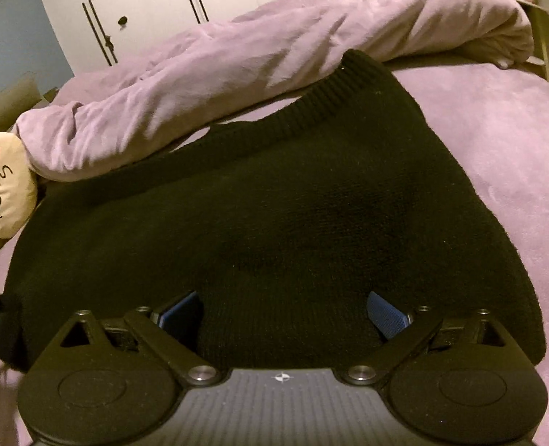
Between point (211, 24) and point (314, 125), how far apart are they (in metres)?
0.94

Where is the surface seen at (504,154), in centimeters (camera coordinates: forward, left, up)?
(17.3, -20.8, 6.4)

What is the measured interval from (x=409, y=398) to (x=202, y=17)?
6.875ft

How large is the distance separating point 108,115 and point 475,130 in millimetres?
533

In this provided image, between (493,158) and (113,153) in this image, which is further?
(113,153)

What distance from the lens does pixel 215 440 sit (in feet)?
0.12

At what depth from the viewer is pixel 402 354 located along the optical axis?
0.06 metres

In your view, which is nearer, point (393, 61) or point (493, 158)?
point (493, 158)

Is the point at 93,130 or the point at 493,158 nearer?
the point at 493,158

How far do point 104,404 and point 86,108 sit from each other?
0.65 metres

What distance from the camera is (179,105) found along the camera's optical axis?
358mm

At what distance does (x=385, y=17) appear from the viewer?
0.30 m

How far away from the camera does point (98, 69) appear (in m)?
1.61

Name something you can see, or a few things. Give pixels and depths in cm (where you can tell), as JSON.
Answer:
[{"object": "rumpled pink duvet", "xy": [242, 69], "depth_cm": 34.0}, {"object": "black knitted garment", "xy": [297, 210]}]

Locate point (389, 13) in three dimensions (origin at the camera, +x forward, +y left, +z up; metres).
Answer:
(0.301, -0.177, 0.331)

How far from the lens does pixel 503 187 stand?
0.15 m

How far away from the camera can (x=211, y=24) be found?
2.607 feet

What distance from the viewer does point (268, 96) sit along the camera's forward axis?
37.1cm
